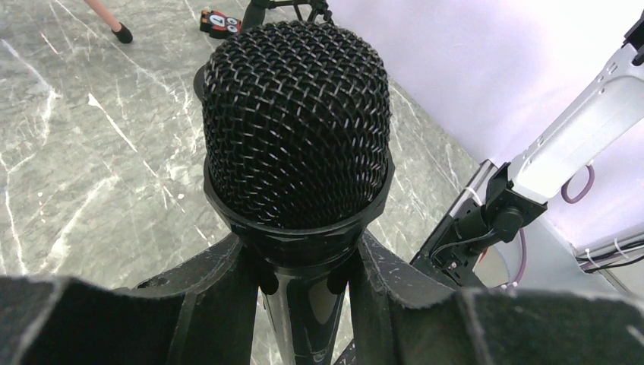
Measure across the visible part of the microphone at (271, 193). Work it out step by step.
True size ≈ 4.7 cm
Opposite edges: (207, 195), (388, 190)
Size in pixels = sqrt((388 - 207)^2 + (195 - 190)^2) = 181 px
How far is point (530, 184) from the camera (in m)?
0.432
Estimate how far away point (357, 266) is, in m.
0.100
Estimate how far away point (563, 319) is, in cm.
3.1
